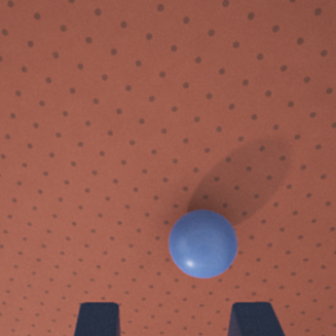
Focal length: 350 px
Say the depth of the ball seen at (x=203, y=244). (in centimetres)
18.5 centimetres
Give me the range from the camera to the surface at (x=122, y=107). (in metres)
0.192 metres
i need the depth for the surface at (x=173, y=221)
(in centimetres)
22.1 centimetres
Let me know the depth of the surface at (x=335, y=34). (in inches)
7.0 inches
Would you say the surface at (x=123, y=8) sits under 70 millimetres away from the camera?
No
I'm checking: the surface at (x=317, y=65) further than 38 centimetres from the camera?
No
